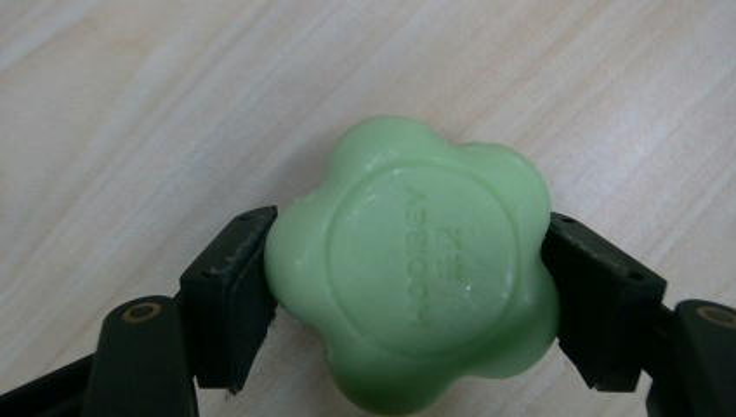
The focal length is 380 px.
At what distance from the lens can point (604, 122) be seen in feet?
0.38

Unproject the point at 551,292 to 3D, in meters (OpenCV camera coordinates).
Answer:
(0.039, 0.018, 0.079)

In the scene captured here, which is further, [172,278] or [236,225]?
[172,278]

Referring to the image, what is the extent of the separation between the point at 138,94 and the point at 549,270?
0.12 meters

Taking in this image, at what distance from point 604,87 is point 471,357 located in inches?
3.78

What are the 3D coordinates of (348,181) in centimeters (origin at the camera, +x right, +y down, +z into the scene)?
(-0.4, -0.5, 7.3)

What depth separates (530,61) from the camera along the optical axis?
0.382 feet

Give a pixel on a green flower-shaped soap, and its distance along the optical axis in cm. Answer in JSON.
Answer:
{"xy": [417, 268], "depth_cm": 7.2}

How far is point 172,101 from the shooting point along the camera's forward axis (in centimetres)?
11.3

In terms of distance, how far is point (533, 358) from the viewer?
77 mm

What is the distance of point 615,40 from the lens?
11.7cm

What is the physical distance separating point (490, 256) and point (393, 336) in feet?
0.08

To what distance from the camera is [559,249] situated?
0.269 ft

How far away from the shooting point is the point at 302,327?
11.3cm

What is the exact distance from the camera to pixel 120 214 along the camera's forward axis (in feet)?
0.37

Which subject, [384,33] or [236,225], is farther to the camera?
[384,33]

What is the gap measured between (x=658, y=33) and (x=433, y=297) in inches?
4.57
